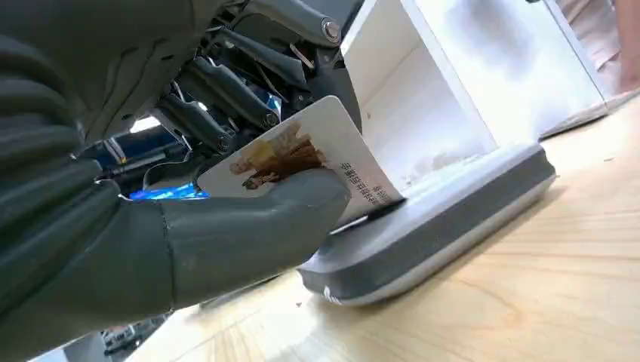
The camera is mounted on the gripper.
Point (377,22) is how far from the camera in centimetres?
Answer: 41.8 cm
